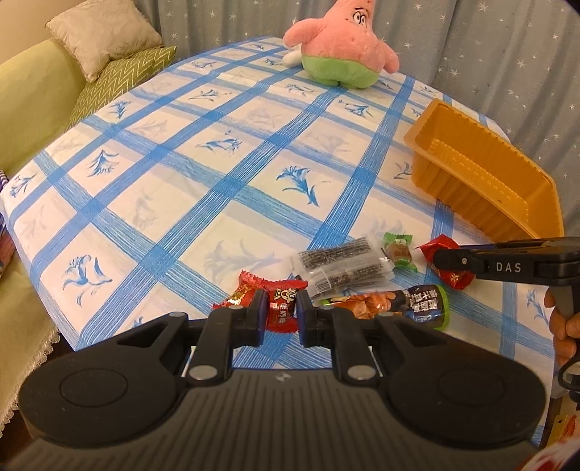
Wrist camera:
Prompt: Is the spot at (273, 366) further back in the scene than the spot at (463, 109)? Yes or no?
Response: No.

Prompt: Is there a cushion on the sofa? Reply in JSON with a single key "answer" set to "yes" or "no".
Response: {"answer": "yes"}

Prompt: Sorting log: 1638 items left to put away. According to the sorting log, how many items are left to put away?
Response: There are 1638 items left to put away.

Prompt: How far off is the long green-and-black snack bag @ (394, 302) from whoever took this picture in centimeters?
Response: 19.5

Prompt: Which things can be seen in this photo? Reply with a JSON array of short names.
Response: ["table", "plush toy", "storage bin", "snack packets", "small wrapped sweets", "robot grippers", "sofa", "cushions", "curtain", "hand"]

Prompt: How far is the green-wrapped sweet @ (398, 249) from where the picture was taken in centimeters?
Response: 24.3

Prompt: I'm trying to figure out if the blue-checked table @ (217, 155) or the small red candy @ (282, 308) is closer to the camera. Which?
Response: small red candy

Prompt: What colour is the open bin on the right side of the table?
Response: Orange-yellow

